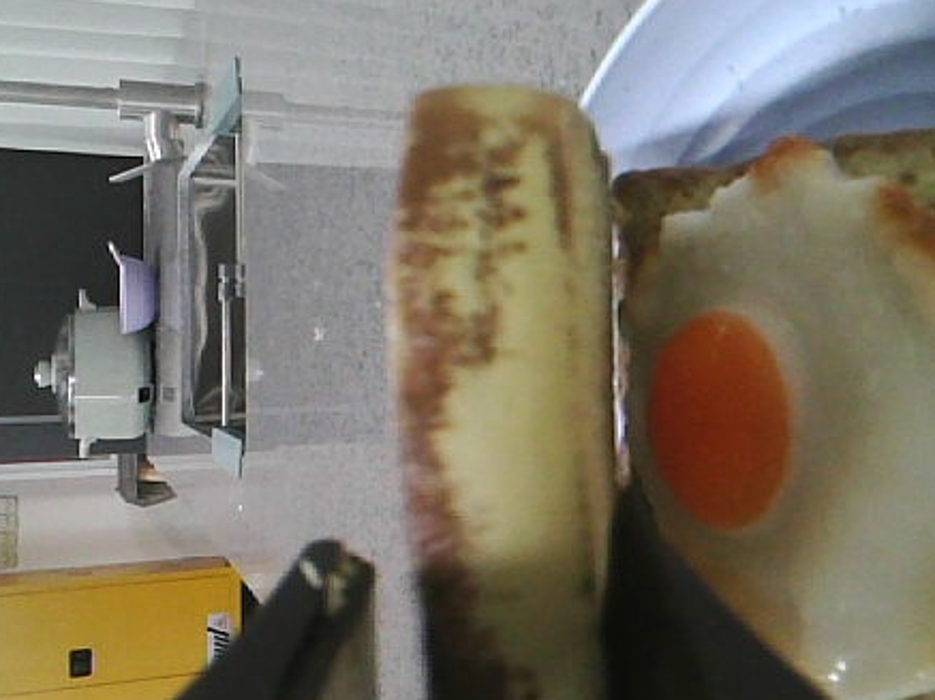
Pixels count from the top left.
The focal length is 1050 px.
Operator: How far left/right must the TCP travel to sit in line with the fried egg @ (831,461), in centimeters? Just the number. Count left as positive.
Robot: -5.3
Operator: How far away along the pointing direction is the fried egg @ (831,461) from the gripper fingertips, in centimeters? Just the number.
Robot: 4.7
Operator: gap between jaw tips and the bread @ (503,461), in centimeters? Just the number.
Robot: 2.4
